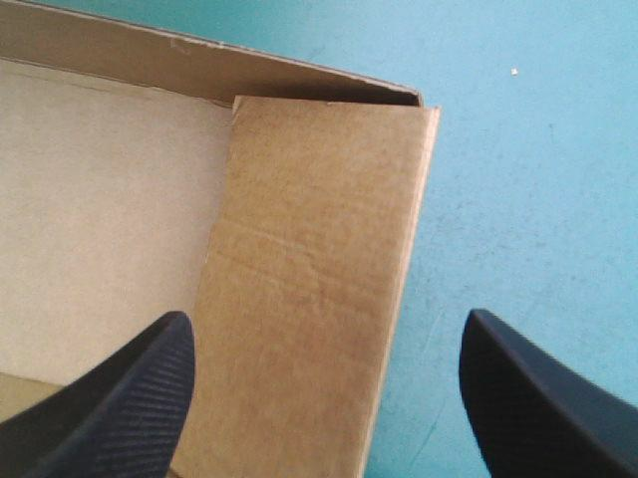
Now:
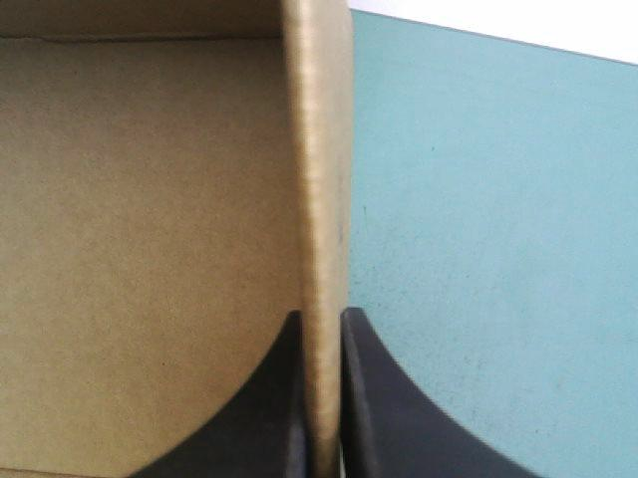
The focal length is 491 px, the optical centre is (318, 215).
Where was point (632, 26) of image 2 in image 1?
out of view
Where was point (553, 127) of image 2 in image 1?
out of view
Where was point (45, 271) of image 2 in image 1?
out of view
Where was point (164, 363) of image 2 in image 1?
out of view
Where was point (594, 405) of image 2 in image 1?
out of view
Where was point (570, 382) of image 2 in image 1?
out of view
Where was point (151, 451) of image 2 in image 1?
out of view
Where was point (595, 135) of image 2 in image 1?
out of view
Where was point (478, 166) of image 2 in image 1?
out of view
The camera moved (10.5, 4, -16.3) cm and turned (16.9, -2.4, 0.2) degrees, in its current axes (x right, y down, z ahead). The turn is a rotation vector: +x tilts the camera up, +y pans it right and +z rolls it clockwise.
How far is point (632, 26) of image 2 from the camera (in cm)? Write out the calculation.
In image 1: out of view, so can't triangulate
Depth: about 49.8 cm
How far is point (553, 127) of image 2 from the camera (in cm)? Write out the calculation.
In image 1: out of view, so can't triangulate
Depth: about 46.5 cm
